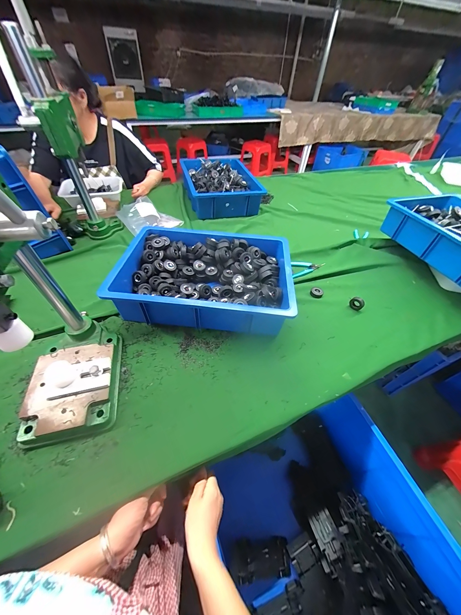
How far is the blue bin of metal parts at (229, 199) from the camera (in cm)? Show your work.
Opposite edges: (184, 188), (265, 188)
Real size ≈ 37.5 cm
Apparent size = 265 - 184 = 81 px
Focal length ≈ 220 px
Depth = focal length * real size / apparent size = 220 * 37.5 / 81 = 101.9 cm
